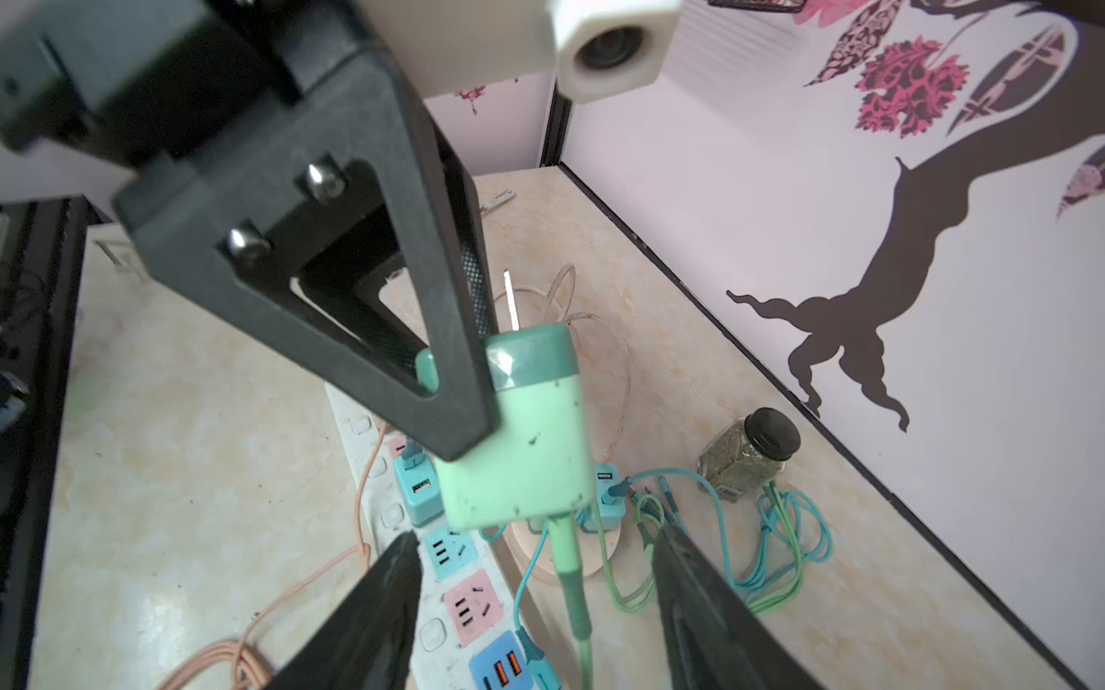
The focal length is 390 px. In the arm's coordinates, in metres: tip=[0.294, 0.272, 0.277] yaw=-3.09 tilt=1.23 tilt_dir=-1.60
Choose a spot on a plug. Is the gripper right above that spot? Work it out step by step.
Plug: at (525, 455)
Going straight down, the gripper lands at: (462, 659)
Gap right in the picture ≈ -0.004 m
Gap up in the picture ≈ 0.016 m
Picture right, in the arm's axes = (cos(yaw), sin(yaw)) = (cos(-3.09), sin(-3.09)) = (-0.999, -0.052)
Picture up, in the arm's axes = (-sin(yaw), cos(yaw)) = (0.052, -0.999)
Move = gap right × picture right + gap up × picture up = -0.004 × (-0.999, -0.052) + 0.016 × (0.052, -0.999) = (0.005, -0.016) m
Goal = tip + move = (0.294, 0.272) + (0.005, -0.016) = (0.299, 0.256) m
Length of the move = √(0.005² + (-0.016)²) = 0.017 m
Lined up (within 0.02 m)? 0.017 < 0.02, so yes
